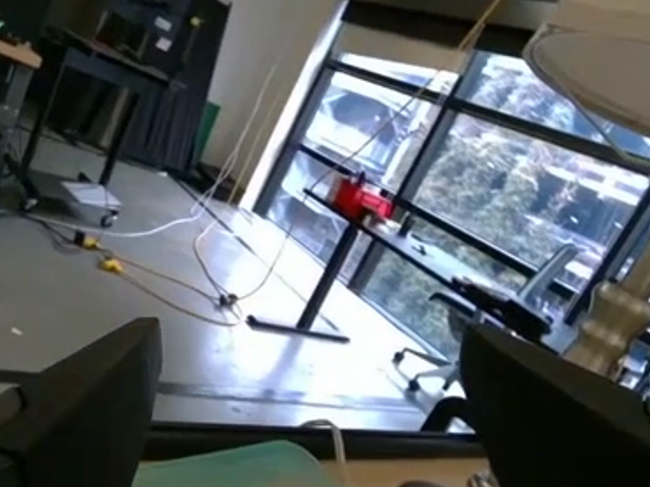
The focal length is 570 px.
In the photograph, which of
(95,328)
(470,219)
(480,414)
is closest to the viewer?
(480,414)

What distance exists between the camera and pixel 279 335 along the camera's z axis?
305.2 centimetres

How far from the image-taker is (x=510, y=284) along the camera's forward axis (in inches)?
145.75

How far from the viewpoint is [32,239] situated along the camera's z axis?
8.542 feet

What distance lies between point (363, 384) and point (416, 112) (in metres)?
2.235

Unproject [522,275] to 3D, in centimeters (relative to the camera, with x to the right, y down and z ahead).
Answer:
(120.5, 20.1, 366.8)

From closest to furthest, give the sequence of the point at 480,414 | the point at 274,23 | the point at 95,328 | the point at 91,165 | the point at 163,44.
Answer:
1. the point at 480,414
2. the point at 95,328
3. the point at 163,44
4. the point at 91,165
5. the point at 274,23

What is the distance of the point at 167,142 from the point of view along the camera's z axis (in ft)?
14.456

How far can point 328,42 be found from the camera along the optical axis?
4756mm

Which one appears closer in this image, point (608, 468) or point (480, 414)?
point (608, 468)

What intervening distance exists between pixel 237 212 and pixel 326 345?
1.992 metres

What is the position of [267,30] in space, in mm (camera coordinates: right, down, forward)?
(-463, -1673, 4434)

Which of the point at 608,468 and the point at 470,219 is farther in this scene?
the point at 470,219

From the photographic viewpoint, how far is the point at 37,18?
309.1 cm

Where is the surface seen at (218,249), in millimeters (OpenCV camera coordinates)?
(-736, 42, 3822)

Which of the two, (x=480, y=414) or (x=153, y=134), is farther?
(x=153, y=134)

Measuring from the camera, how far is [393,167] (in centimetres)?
440.6

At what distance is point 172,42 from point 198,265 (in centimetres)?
127.8

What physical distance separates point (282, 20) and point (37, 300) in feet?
10.403

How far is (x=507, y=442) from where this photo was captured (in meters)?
0.092

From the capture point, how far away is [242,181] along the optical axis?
4850 millimetres

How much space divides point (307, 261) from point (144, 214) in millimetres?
1398
